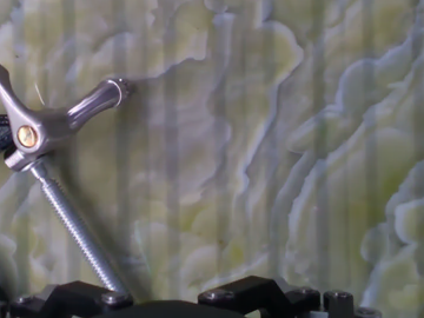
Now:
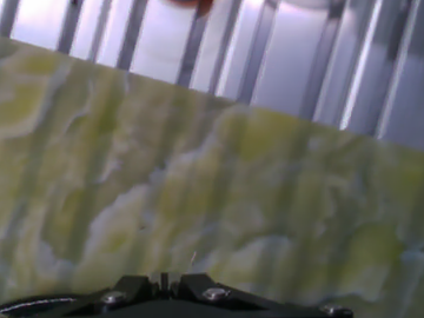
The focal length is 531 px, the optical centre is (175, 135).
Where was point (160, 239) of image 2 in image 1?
[34, 61]
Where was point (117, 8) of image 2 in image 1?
out of view
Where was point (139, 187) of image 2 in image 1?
[6, 26]
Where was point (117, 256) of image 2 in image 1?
hidden
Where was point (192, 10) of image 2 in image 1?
out of view
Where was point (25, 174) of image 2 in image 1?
out of view
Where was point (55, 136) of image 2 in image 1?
out of view
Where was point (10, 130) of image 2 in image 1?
out of view
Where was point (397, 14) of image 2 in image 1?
out of view
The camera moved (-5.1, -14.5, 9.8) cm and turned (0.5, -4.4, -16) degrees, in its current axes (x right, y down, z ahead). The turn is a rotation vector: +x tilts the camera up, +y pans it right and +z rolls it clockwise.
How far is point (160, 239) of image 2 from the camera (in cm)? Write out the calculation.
Match in image 1: (34, 61)
Lens distortion: small
Corrected for the turn = (34, 61) rotated by (-0.5, 4.4, 16) degrees = (101, 37)
Parallax in y = 37 − 239 = -202 px
Pixels from centre = 37 − 135 = -98 px
Depth = (focal length × move down − pixels from centre × move ahead) ÷ parallax = (531 × (-14.5) − (-98) × 9.8) ÷ (-202) = (-7699.5 − (-960.4)) ÷ (-202) = -6739.1 ÷ (-202) = 33.4 cm
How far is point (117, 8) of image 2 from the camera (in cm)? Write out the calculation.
Match in image 1: out of view, so can't triangulate
Depth ≈ 33.7 cm
